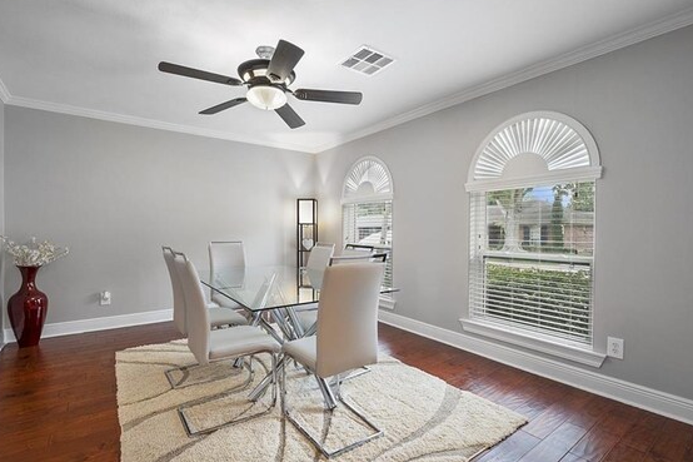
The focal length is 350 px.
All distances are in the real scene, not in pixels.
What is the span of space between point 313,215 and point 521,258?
3.39 m

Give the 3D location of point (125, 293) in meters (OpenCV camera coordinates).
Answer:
(-2.72, 0.77, 4.25)

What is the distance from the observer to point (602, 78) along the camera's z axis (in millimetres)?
2610

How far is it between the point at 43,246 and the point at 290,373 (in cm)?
298

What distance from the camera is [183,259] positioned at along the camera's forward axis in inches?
83.3

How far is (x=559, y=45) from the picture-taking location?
262 cm

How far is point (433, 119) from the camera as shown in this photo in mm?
3873

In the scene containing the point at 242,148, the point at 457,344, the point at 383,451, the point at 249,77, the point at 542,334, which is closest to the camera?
the point at 383,451

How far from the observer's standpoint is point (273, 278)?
127 inches

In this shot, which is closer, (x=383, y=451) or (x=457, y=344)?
(x=383, y=451)

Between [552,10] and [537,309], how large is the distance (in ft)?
7.48

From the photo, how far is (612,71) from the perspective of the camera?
8.41 feet

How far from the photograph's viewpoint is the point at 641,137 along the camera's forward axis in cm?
243

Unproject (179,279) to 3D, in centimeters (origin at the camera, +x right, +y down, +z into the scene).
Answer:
(-116, 34, 239)

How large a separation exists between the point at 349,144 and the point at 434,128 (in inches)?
63.7

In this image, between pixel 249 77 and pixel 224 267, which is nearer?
pixel 249 77

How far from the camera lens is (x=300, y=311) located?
10.1 feet

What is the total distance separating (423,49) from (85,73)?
9.68ft

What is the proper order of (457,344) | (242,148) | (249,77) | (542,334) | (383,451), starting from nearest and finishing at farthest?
(383,451), (249,77), (542,334), (457,344), (242,148)

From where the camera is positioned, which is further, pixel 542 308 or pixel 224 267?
pixel 224 267

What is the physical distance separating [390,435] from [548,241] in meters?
2.04

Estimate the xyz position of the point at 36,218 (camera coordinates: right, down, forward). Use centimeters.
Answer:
(-340, -14, 378)

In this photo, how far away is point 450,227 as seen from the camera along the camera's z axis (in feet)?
12.1
